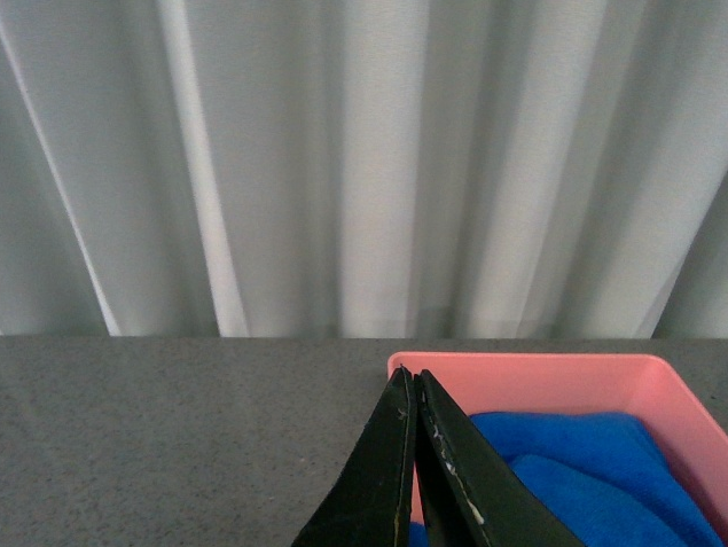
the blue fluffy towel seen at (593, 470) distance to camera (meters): 0.36
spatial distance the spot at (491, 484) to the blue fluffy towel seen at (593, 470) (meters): 0.36
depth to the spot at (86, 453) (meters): 0.42
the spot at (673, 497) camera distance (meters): 0.33
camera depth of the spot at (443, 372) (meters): 0.41
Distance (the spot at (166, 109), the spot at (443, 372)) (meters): 0.38
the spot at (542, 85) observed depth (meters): 0.43
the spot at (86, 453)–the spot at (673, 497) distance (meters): 0.50
